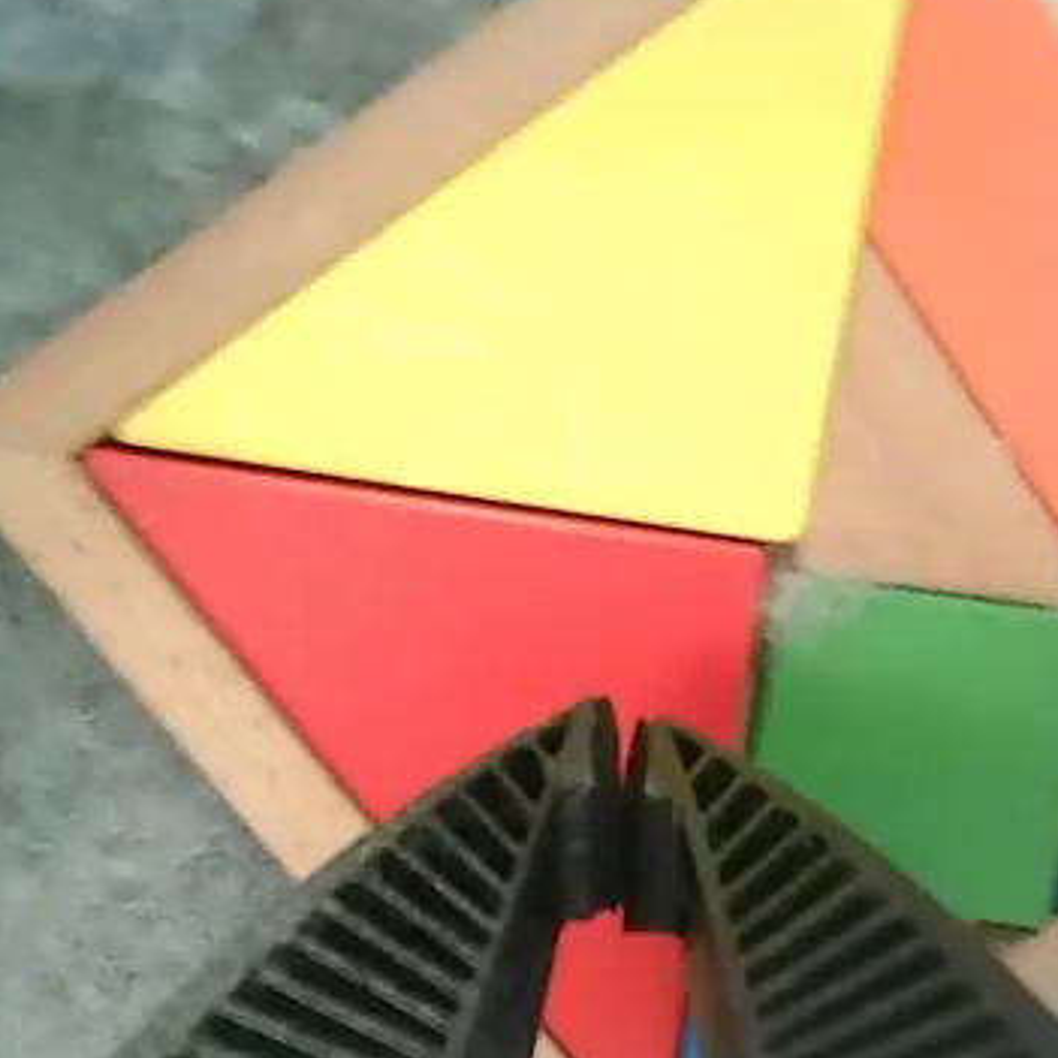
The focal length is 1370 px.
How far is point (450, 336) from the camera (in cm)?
14.6
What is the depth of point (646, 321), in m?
0.147
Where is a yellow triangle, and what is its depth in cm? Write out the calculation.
Pixel: (598, 324)
Opposite edges: (518, 134), (802, 524)
Apparent span = √((802 - 518)² + (524 - 134)²) = 482 px
True span ≈ 5.1 cm
Depth = focal length × true span / apparent span = 1370 × 5.1 / 482 = 14.5 cm
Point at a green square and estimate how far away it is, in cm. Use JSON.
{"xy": [932, 715], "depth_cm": 15.4}
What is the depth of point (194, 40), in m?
0.143
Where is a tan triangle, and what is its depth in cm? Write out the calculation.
Pixel: (920, 504)
Opposite edges: (800, 551), (986, 428)
Apparent span = √((986 - 800)² + (551 - 428)²) = 223 px
True span ≈ 2.5 cm
Depth = focal length × true span / apparent span = 1370 × 2.5 / 223 = 15.4 cm
